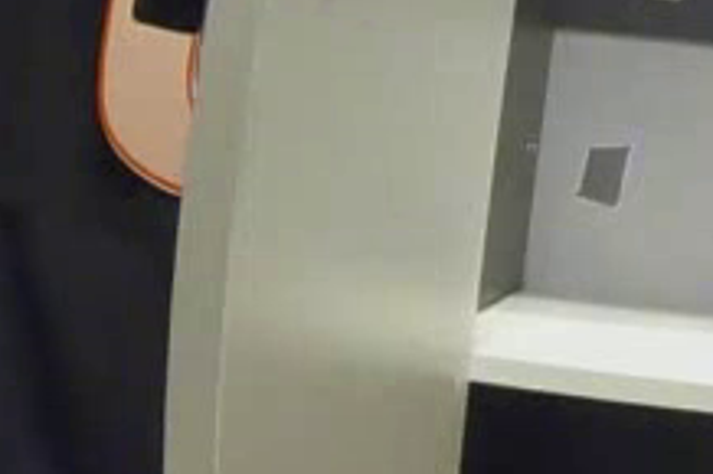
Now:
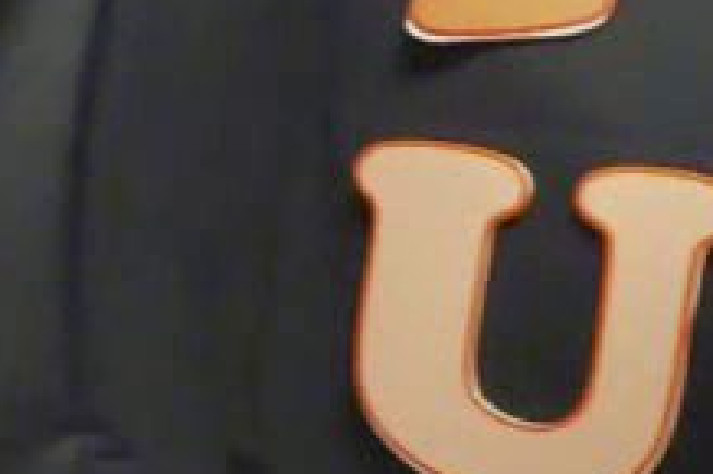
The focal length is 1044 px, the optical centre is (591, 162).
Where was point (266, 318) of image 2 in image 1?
[23, 77]
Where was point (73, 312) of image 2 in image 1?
out of view
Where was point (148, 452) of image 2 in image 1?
out of view
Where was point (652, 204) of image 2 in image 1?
out of view
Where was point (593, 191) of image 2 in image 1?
out of view
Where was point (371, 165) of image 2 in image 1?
out of view
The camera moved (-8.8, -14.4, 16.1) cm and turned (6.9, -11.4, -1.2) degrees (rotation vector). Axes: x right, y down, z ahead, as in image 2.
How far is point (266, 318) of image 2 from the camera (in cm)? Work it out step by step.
Match in image 1: (23, 77)
Lens distortion: too large to triangulate
Depth by eye ≈ 88.6 cm
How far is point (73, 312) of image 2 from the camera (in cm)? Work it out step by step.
Match in image 1: out of view, so can't triangulate
Depth by eye ≈ 78.1 cm
